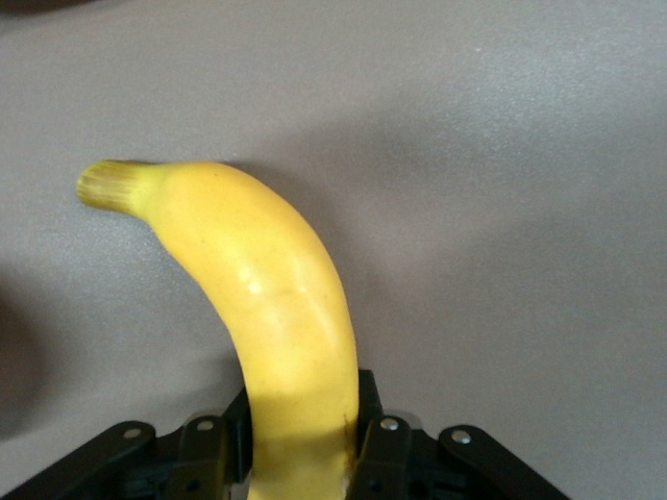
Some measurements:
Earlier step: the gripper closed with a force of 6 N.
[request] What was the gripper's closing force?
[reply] 6 N
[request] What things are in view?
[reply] a banana, black gripper jaws, a grey surface
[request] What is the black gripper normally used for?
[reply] grasping and holding objects
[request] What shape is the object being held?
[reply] long and curved
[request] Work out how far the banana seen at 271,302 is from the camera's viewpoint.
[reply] 4.7 in.
